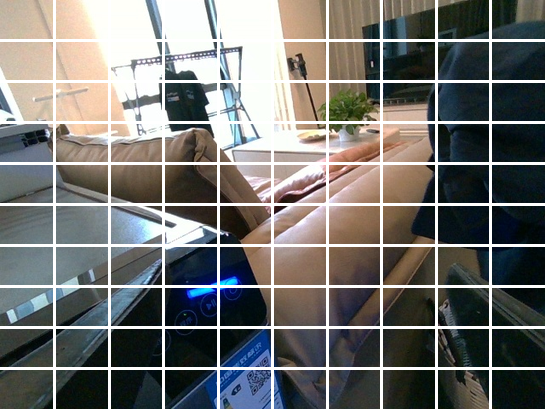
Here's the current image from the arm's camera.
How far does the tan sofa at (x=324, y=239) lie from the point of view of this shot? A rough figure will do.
52 centimeters.
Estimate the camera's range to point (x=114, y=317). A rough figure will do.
7 centimeters.
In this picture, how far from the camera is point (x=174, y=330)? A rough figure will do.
25 centimeters.
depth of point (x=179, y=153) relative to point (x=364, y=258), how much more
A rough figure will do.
11 centimeters.
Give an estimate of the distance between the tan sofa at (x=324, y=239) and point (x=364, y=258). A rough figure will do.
7 centimeters.
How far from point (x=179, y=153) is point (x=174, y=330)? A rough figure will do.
44 centimeters.
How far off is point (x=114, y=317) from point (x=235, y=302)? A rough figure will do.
22 centimeters.
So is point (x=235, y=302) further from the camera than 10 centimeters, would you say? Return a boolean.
True
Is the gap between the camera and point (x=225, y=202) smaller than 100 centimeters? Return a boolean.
True
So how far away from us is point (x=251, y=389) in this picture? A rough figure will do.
31 centimeters.
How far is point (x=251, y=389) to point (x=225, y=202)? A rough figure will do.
38 centimeters.
